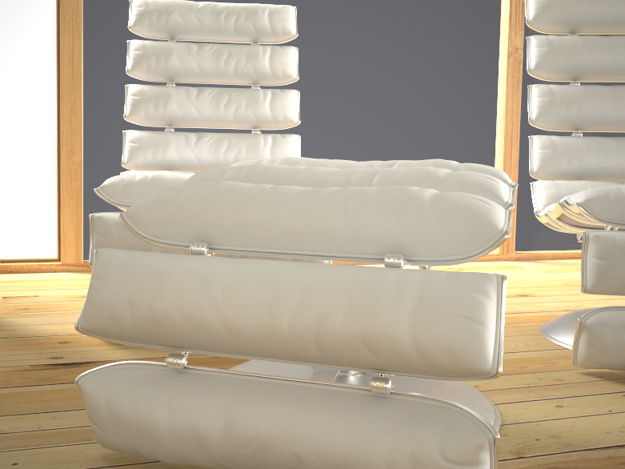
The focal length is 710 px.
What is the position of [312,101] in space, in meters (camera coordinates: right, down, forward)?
(0.00, -0.55, 2.90)

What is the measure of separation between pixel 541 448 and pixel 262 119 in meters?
1.48

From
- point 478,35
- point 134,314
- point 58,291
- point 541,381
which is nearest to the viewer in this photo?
point 134,314

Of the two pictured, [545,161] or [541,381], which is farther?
[545,161]

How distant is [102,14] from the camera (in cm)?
261

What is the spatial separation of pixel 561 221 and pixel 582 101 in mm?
458

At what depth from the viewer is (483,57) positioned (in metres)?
3.13

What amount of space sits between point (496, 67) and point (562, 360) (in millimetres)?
1881

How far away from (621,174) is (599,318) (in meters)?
0.69

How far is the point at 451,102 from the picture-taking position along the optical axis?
310cm

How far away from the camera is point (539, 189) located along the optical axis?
196 cm

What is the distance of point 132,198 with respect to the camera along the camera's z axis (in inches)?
66.7

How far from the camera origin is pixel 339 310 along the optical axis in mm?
846

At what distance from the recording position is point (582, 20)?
2102 mm

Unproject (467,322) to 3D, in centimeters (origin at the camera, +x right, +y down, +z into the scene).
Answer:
(18, 10, 81)

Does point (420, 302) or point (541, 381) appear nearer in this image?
point (420, 302)

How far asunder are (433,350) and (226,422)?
0.28 metres

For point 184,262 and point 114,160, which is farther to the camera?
point 114,160

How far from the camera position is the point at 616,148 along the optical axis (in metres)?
1.96

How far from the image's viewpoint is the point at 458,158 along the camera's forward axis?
314 cm

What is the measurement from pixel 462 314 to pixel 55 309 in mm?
1490

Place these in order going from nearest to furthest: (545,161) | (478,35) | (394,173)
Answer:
(394,173) → (545,161) → (478,35)

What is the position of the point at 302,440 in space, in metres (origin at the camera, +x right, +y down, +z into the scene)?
(-0.01, 0.25, 0.87)
